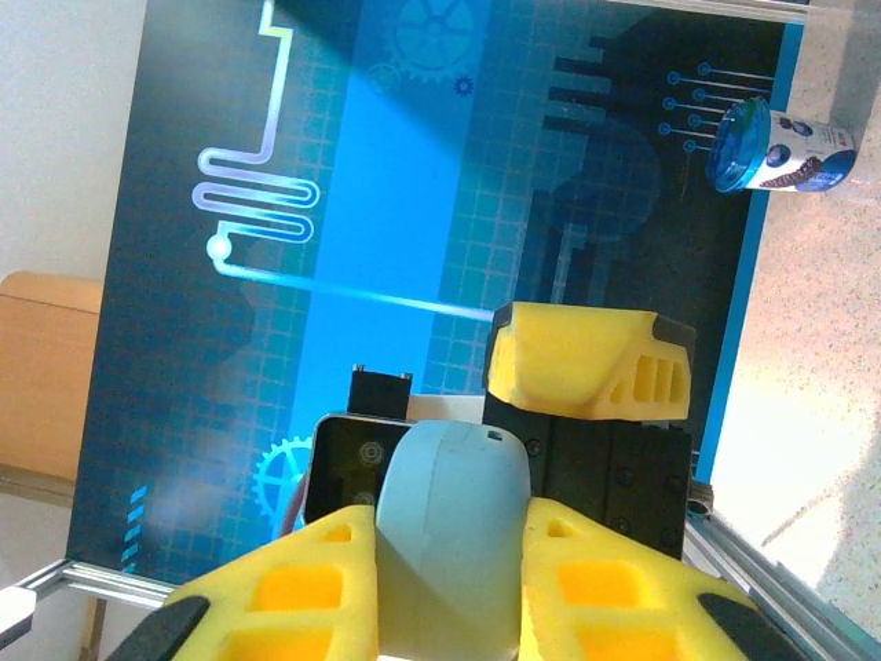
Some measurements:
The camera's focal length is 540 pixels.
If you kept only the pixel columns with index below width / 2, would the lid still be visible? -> no
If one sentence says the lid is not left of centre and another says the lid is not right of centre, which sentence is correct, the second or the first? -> the first
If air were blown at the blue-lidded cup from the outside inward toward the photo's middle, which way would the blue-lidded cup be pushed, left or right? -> left
